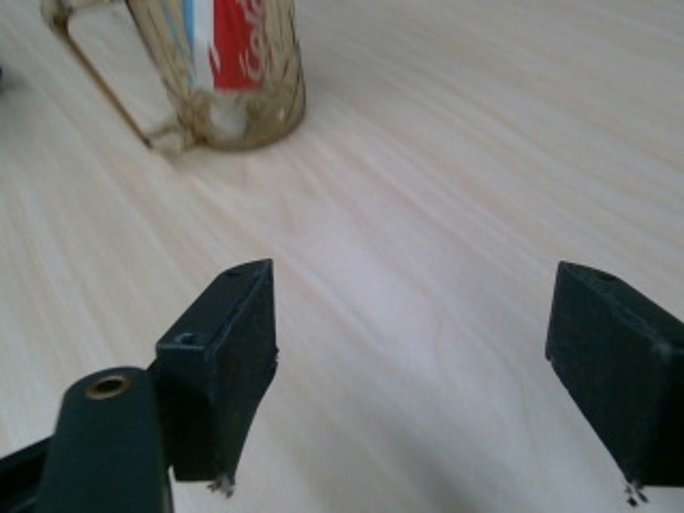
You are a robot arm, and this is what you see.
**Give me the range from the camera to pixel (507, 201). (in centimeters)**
21.8

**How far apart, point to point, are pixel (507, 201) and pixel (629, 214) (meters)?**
0.055

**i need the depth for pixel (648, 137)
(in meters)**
0.236

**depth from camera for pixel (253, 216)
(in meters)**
0.226

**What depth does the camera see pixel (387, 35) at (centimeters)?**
31.7

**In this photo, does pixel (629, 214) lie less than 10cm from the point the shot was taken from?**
Nope.

